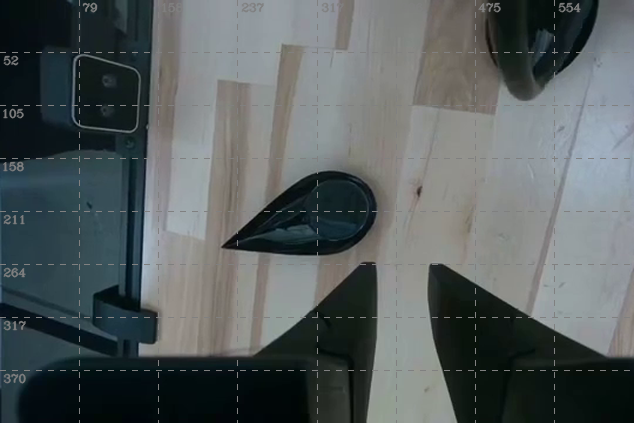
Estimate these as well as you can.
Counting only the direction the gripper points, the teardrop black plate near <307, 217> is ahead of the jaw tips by 4.8 inches.
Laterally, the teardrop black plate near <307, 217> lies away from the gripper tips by 1.9 inches to the left.
